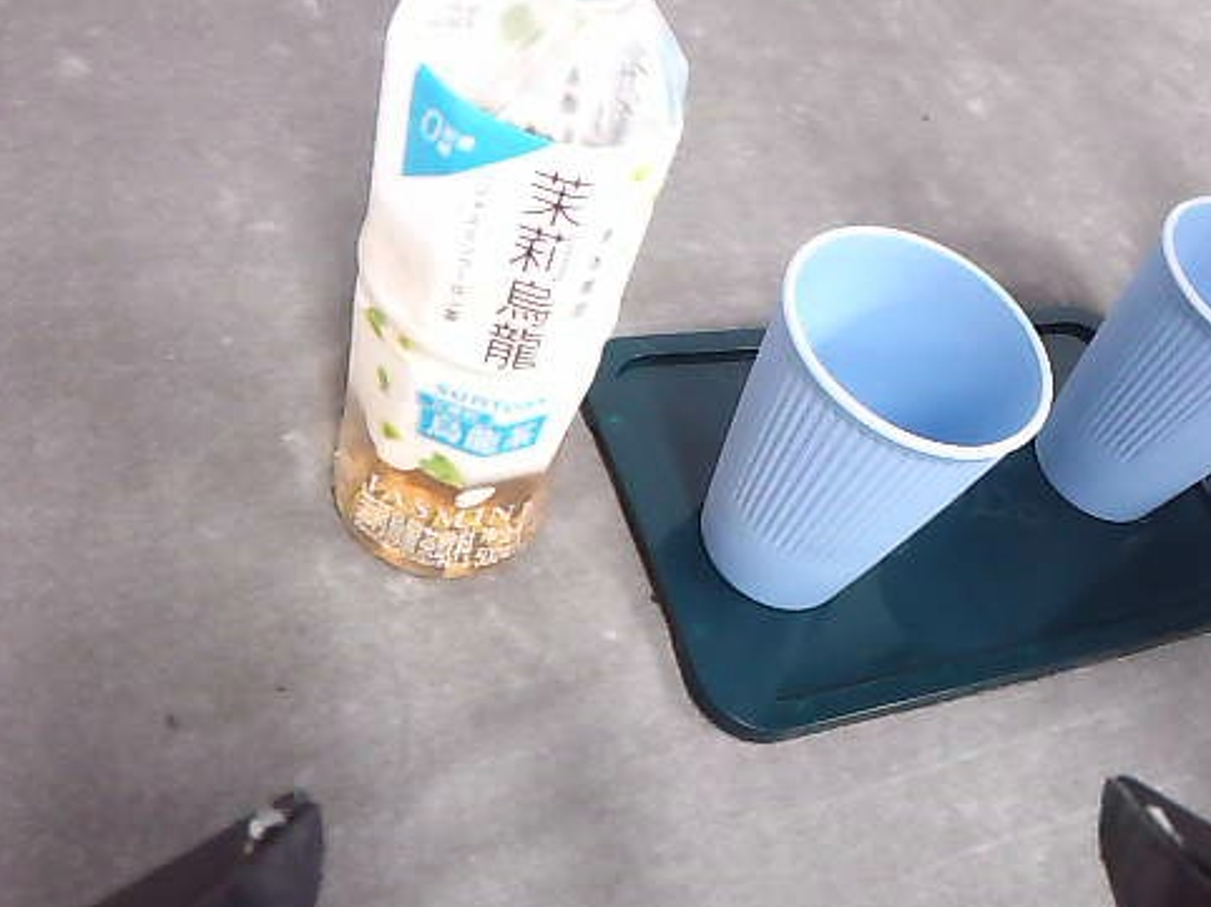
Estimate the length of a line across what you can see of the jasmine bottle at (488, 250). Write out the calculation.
Real size ≈ 6.5 cm
Endpoints: (359, 232), (630, 270)
Apparent size = sqrt((630 - 359)^2 + (270 - 232)^2) = 274 px
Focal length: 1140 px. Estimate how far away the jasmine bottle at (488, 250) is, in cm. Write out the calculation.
Depth = focal length * real size / apparent size = 1140 * 6.5 / 274 = 27.0 cm
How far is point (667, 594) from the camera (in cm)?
37.9
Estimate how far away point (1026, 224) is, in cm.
58.1
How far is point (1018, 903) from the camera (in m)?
0.369
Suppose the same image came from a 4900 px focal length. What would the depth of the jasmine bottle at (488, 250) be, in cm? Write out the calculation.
Depth = focal length * real size / apparent size = 4900 * 6.5 / 274 = 116.2 cm
